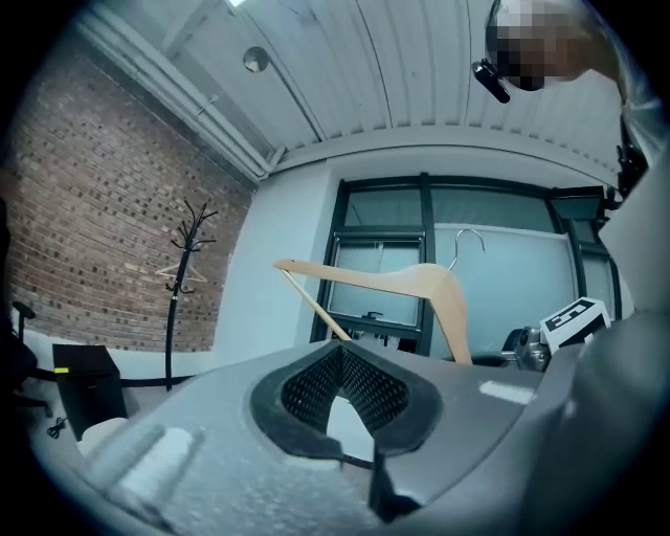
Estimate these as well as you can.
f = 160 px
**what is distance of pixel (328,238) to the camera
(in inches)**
roughly 59.4 in

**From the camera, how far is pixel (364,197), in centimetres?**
roughly 170.5 cm

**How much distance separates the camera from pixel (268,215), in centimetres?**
roughly 161.9 cm

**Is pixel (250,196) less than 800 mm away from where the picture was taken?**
no

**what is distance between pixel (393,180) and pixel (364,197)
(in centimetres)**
roughly 36.1 cm

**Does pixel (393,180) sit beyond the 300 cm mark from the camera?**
no

